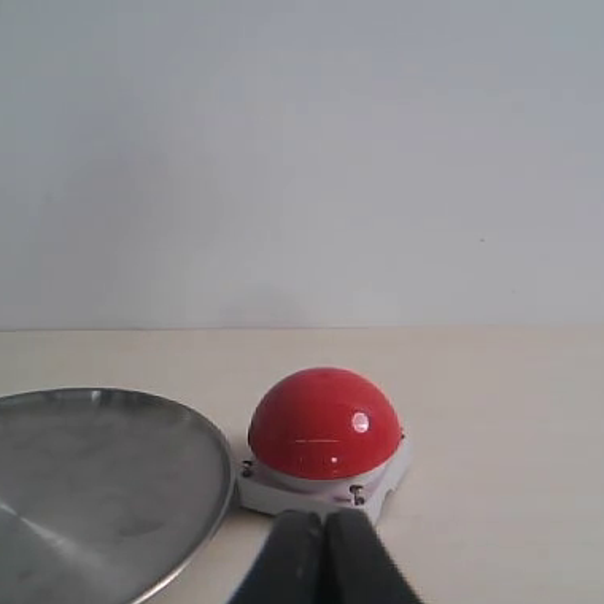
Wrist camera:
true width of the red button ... 3 inches
